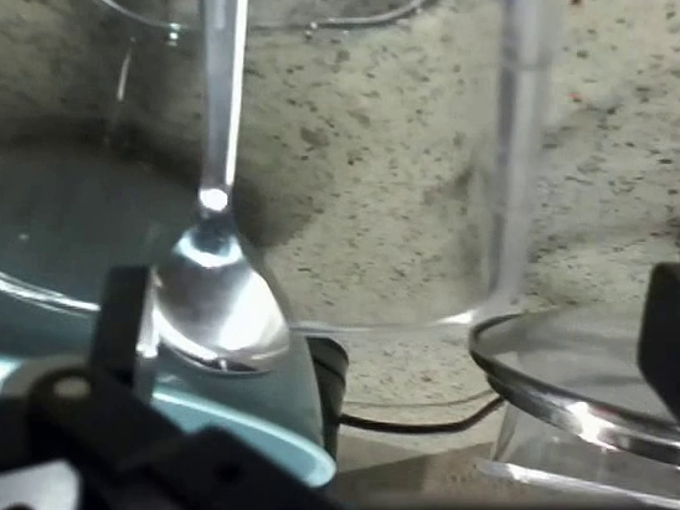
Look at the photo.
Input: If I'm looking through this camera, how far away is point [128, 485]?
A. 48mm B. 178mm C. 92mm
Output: C. 92mm
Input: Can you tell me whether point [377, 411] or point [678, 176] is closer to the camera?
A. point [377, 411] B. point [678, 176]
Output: B. point [678, 176]
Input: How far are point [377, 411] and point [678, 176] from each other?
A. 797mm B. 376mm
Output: B. 376mm
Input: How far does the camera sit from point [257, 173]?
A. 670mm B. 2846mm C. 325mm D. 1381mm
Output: C. 325mm
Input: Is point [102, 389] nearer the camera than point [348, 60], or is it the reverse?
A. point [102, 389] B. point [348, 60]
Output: A. point [102, 389]
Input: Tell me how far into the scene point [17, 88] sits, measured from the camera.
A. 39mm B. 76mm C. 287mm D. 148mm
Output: C. 287mm
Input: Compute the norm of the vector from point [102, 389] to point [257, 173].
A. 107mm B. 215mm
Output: B. 215mm
